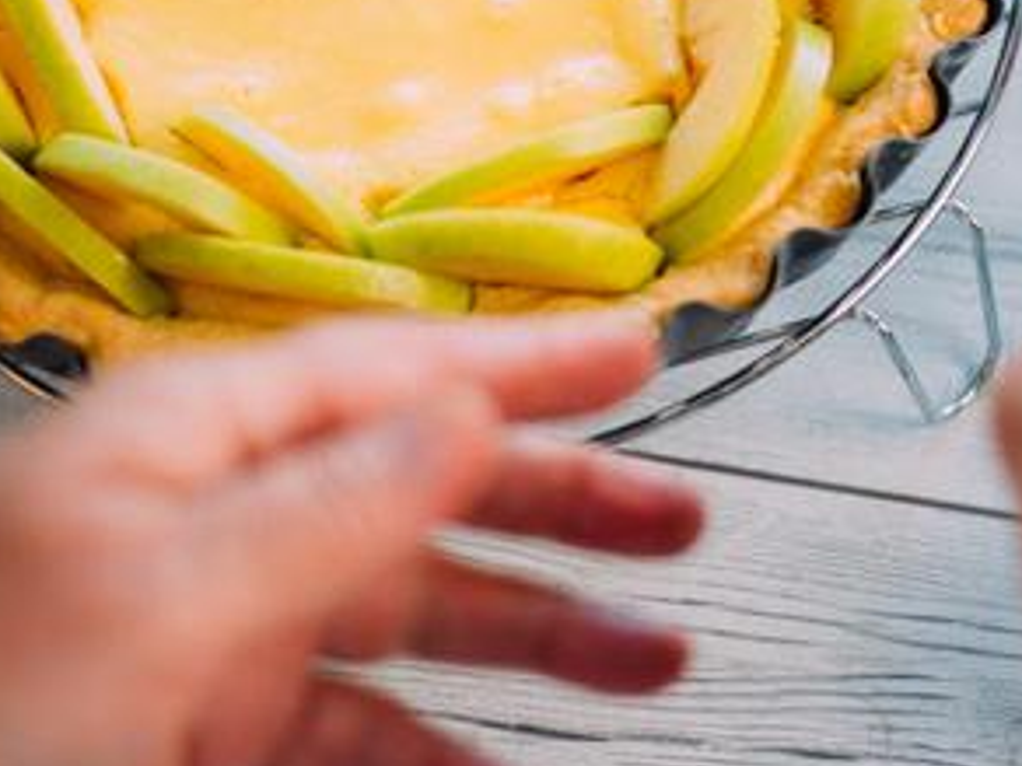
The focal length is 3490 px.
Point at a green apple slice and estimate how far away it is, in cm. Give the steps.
Pixel: (299, 274)
Endpoints: (138, 253), (470, 299)
Size in pixels = sqrt((470 - 138)**2 + (299 - 253)**2) = 335 px
Real size ~ 6.8 cm
Distance from the camera = focal length * real size / size in pixels = 3490 * 6.8 / 335 = 70.8 cm
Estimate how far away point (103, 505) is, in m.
0.55
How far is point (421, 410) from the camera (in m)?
0.57
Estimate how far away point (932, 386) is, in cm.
84.5
